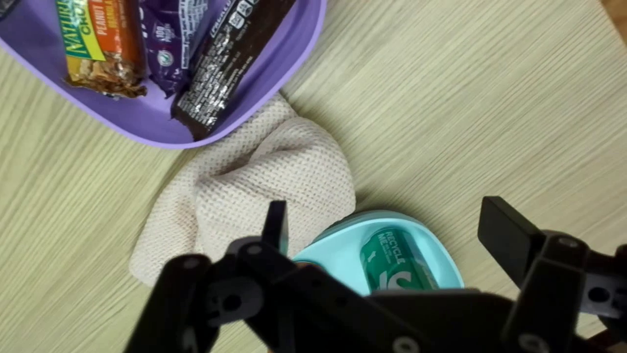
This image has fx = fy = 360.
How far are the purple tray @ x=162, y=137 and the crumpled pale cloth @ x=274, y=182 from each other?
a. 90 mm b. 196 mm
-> a.
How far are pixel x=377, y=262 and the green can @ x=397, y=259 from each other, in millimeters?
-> 19 mm.
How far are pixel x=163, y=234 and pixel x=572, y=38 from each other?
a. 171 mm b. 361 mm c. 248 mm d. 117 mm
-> b.
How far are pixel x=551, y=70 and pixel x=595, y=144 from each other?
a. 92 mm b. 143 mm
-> a.
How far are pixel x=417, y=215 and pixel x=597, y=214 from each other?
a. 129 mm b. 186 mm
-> b.
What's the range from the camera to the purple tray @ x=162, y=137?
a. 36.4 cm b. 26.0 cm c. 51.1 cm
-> b.
